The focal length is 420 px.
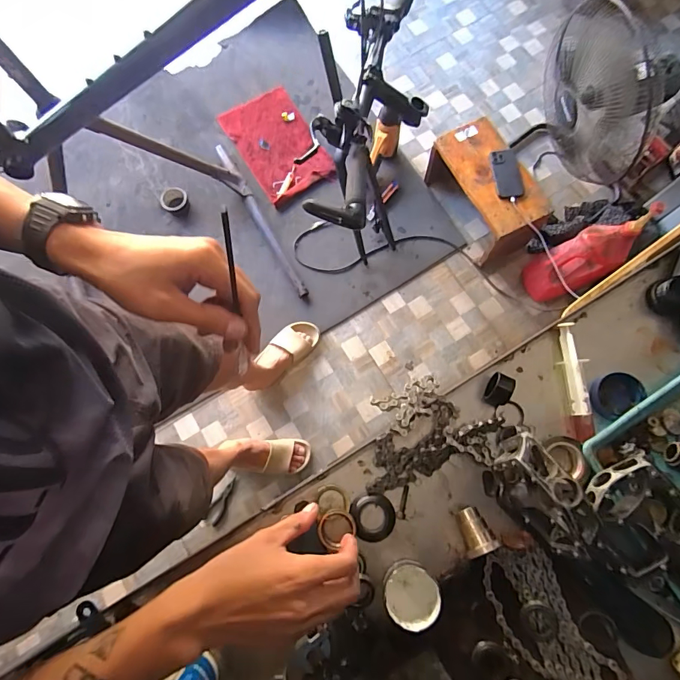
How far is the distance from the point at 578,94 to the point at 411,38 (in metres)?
0.89

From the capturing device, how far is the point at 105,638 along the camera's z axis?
1.037 feet

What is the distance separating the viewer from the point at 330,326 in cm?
144.8

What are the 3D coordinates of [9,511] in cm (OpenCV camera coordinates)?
(-21.8, 11.3, 27.4)

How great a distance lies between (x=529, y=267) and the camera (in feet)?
4.40

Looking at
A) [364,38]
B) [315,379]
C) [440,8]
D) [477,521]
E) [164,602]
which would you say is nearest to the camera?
[164,602]

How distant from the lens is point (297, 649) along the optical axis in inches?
16.83

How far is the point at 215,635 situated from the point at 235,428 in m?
1.06

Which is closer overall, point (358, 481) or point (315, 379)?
point (358, 481)

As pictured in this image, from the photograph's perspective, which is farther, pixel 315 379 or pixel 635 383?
pixel 315 379

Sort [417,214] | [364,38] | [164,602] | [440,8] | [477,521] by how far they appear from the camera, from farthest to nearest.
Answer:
[440,8], [417,214], [364,38], [477,521], [164,602]

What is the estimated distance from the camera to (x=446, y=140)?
1392mm

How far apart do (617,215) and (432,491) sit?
1.40 meters

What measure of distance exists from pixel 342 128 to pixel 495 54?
4.639 ft

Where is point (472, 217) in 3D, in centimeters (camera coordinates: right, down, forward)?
(47.7, -44.3, 151.5)

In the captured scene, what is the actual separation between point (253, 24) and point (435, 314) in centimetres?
146.1

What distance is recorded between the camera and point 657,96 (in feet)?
3.88

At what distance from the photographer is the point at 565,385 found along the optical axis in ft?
1.60

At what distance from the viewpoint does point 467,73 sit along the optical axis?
171.1 cm

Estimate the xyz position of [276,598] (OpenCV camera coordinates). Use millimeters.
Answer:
(-52, 213, 344)

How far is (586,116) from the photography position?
1.22 meters

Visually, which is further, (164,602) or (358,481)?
(358,481)

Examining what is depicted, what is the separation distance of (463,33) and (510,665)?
6.990 feet
